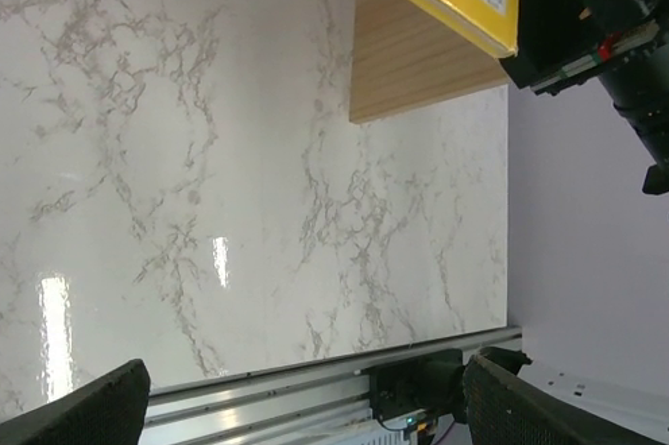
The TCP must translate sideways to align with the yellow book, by 3 in right.
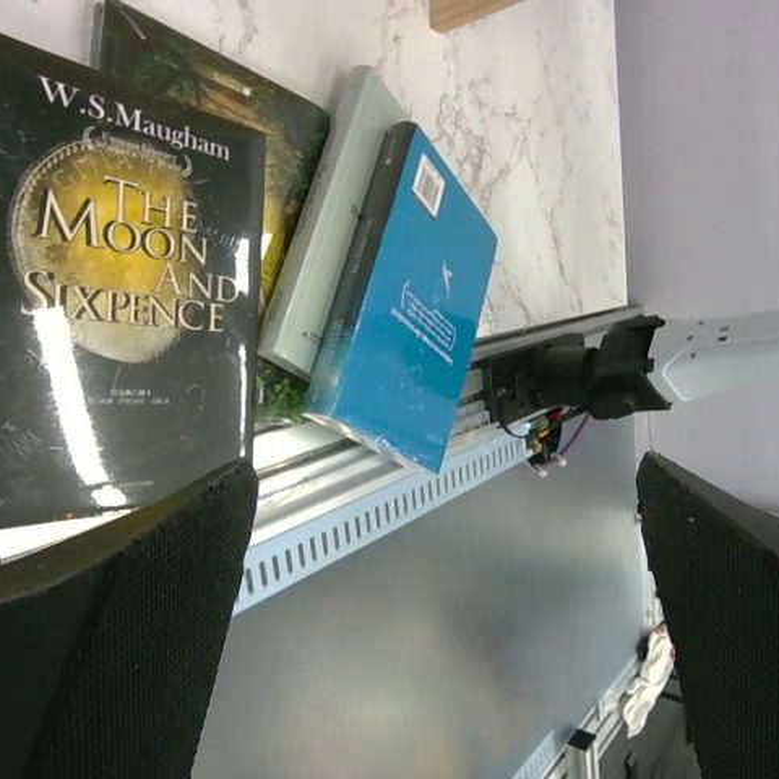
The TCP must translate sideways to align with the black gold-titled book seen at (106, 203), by 6 in left.
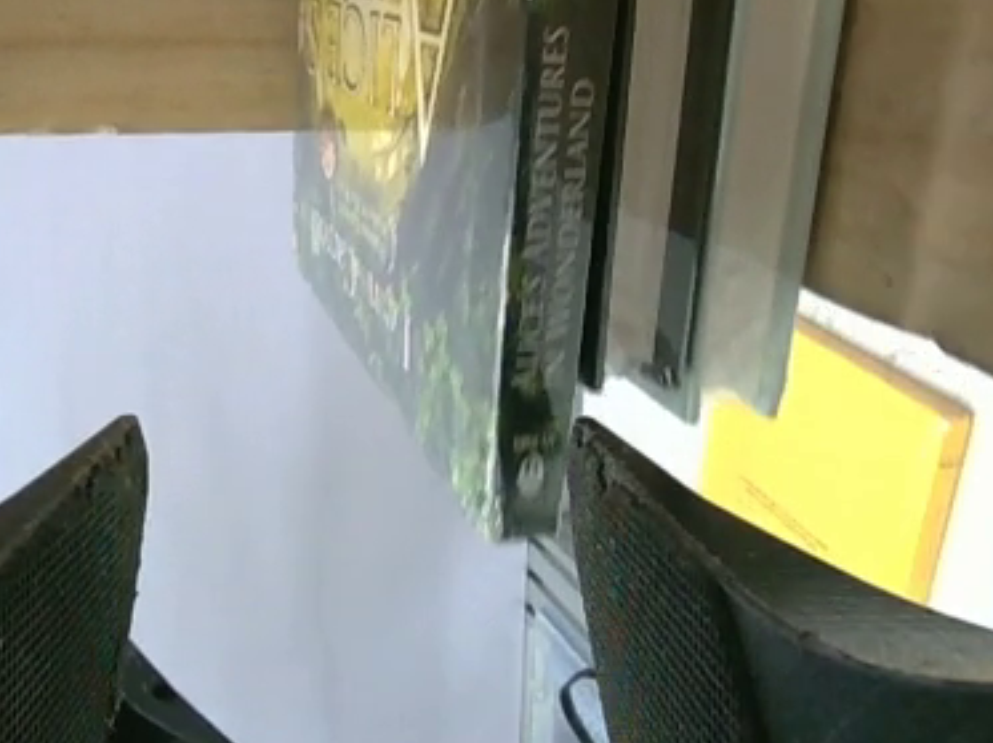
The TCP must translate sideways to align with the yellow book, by 8 in right.
